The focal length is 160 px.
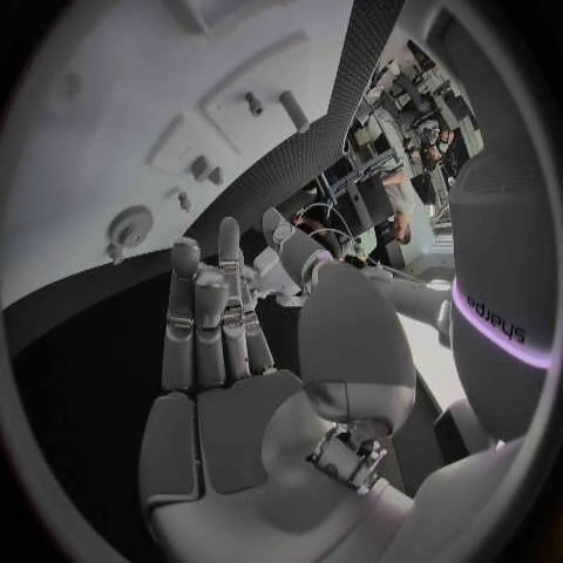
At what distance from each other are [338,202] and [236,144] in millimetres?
1209

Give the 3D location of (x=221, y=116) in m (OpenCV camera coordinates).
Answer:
(-0.055, -0.130, 0.118)

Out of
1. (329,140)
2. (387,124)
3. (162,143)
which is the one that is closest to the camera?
(162,143)

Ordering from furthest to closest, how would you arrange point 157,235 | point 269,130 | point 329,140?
point 329,140, point 157,235, point 269,130

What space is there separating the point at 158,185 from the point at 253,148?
0.14 meters

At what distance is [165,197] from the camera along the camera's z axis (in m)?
0.17

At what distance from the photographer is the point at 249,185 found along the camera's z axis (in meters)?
0.33

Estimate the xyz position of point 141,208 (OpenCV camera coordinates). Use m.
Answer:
(-0.165, -0.070, 0.141)

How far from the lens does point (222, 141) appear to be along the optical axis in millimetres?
152

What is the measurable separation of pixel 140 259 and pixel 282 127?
323mm

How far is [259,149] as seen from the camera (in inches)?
8.61

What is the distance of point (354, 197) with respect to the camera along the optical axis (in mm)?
1093

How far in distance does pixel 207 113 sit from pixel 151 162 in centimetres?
6.5

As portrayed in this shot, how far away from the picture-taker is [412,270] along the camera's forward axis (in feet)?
8.82

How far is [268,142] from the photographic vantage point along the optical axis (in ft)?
0.70

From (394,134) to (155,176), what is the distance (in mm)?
3497

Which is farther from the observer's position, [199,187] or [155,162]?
[199,187]

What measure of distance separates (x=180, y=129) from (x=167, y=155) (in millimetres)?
27

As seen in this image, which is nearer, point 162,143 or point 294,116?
point 162,143

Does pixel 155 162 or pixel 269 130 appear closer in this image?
pixel 155 162

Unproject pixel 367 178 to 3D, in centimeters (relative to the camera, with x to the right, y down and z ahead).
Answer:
(75.5, -68.0, 108.8)

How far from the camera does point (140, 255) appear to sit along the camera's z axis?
0.23m

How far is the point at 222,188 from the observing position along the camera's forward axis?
0.842 ft
